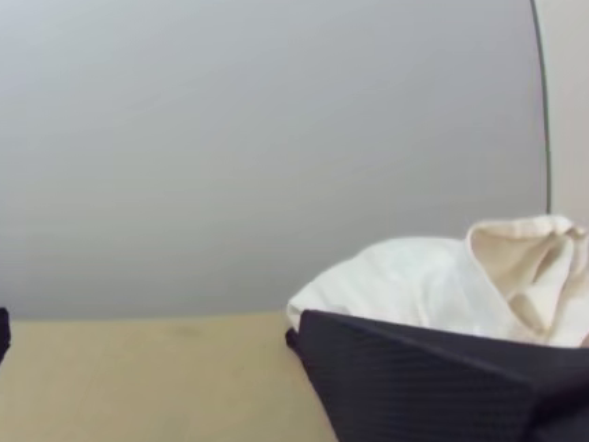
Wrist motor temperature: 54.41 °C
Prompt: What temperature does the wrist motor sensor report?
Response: 54.41 °C

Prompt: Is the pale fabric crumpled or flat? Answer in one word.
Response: Crumpled

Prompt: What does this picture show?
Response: A white and cream piece of fabric lies behind a dark ridged object on a tan surface, with a plain grey panel in the background.

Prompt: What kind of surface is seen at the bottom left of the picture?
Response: A plain tan surface

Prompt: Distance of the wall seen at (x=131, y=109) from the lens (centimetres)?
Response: 61.4 centimeters

